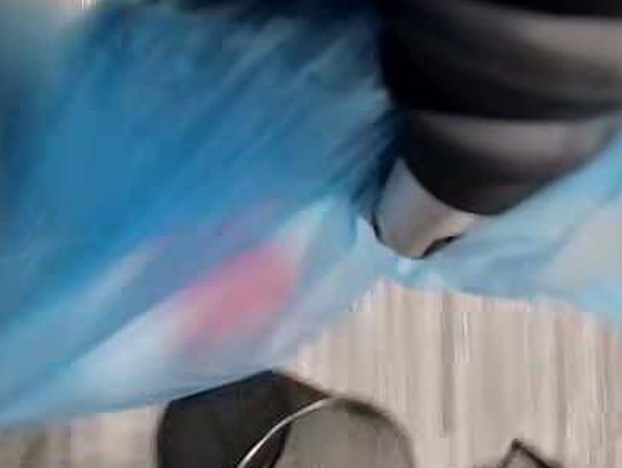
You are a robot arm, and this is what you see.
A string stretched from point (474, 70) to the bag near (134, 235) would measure 8.1 cm.
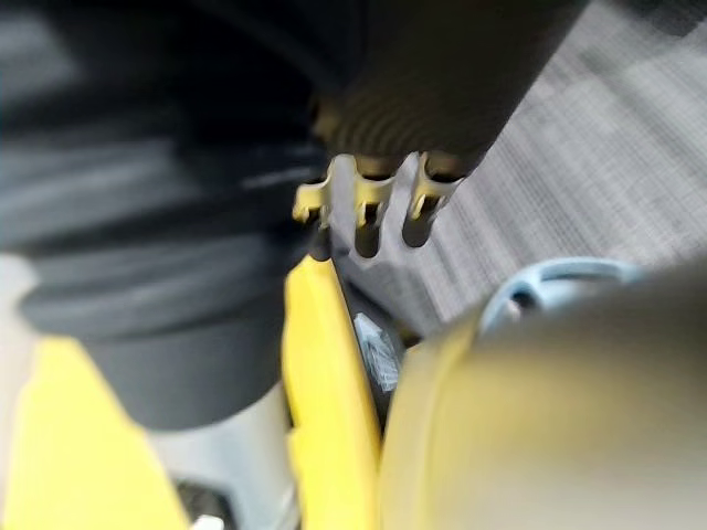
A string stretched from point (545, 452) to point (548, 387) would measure 1.4 cm.
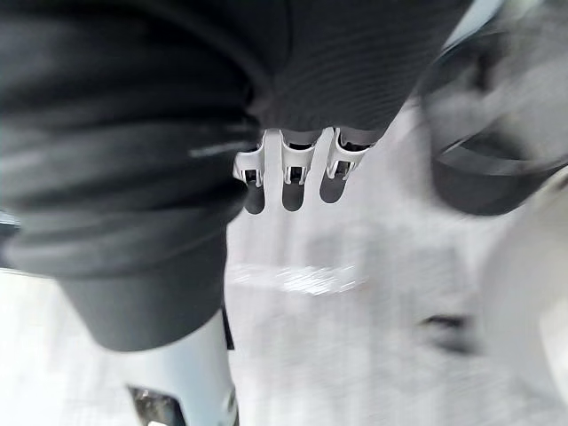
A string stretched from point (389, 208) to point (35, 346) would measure 139.6 cm.
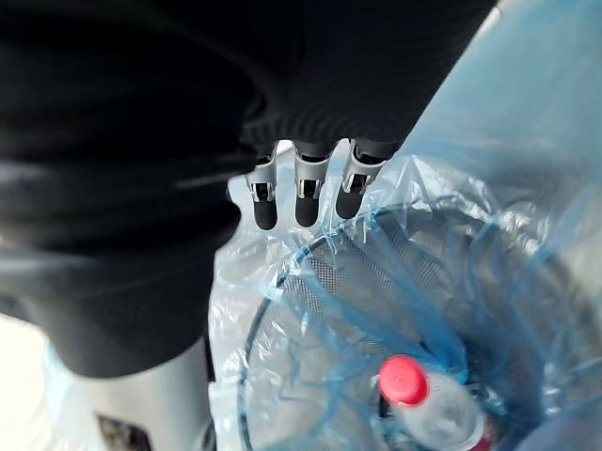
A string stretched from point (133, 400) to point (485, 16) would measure 10.8 cm.
